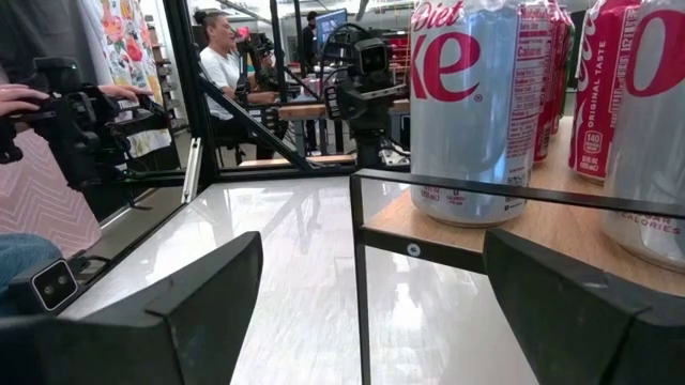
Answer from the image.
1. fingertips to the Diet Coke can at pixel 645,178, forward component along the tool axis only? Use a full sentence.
The fingertips would come level with the Diet Coke can at pixel 645,178 after a forward move of 4.1 cm.
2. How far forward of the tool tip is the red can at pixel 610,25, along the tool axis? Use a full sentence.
Only counting the approach direction, the red can at pixel 610,25 is forward of the fingertip plane by 13.3 cm.
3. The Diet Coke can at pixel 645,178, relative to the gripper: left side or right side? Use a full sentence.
Compared with the jaws, the Diet Coke can at pixel 645,178 is off to the right.
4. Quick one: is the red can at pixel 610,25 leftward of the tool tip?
no
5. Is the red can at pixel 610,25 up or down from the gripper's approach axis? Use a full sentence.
In the tool frame, pointing straight at the red can at pixel 610,25 requires the gripper to move up.
